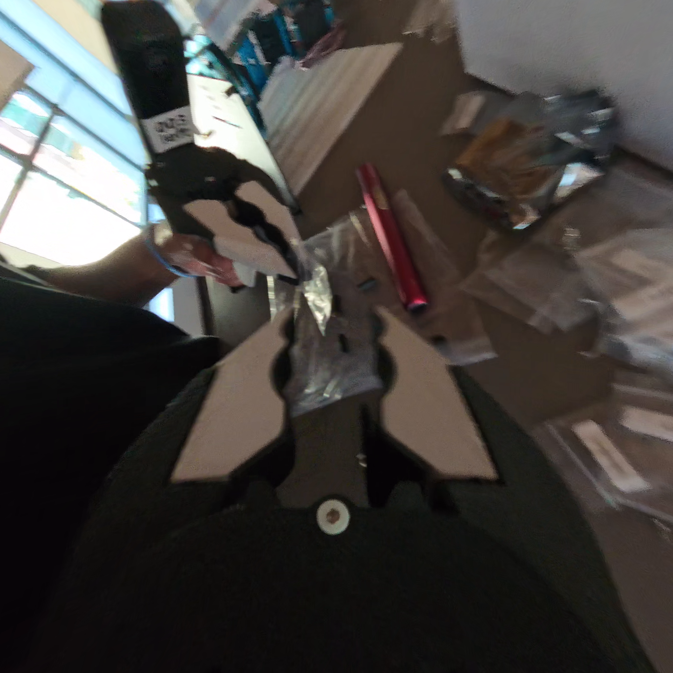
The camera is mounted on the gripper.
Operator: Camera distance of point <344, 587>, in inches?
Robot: 1.7 in
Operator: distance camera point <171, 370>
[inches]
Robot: 11.1 in
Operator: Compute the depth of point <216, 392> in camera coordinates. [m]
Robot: 0.083 m
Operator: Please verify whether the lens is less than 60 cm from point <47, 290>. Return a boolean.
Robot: true
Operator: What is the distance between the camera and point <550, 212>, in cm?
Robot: 18.4 cm
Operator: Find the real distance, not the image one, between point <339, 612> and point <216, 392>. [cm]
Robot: 6.1 cm
